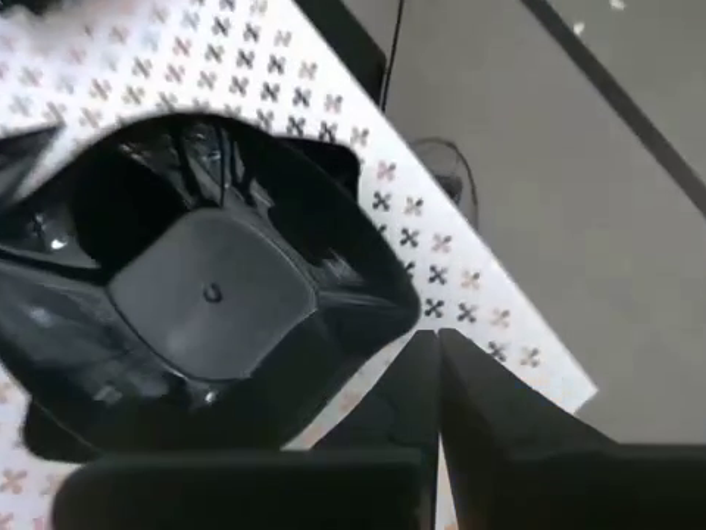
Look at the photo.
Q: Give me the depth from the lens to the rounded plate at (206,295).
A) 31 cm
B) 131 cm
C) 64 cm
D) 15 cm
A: D) 15 cm
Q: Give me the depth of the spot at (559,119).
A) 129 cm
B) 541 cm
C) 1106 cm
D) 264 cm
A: A) 129 cm
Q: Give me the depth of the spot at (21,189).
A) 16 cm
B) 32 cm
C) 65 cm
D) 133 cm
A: A) 16 cm
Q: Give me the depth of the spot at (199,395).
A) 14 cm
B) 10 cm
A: A) 14 cm
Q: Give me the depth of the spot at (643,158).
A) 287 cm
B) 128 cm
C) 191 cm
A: B) 128 cm
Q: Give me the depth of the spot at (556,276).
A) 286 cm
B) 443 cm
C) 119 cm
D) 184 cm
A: C) 119 cm
